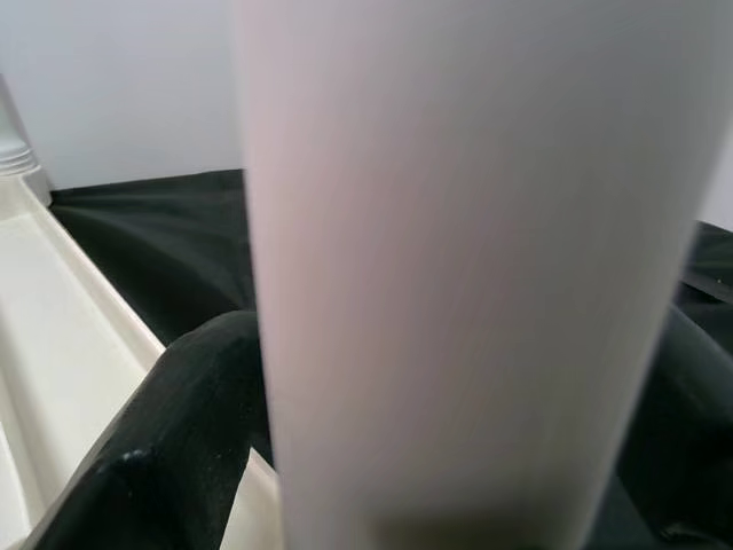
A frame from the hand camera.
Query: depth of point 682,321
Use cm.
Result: around 6.9 cm
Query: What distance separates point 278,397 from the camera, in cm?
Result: around 6.9 cm
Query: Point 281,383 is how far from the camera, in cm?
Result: around 6.6 cm
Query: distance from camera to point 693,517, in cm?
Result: around 6.1 cm
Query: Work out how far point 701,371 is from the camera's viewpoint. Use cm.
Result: around 6.1 cm
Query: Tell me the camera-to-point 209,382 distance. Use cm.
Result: around 6.5 cm
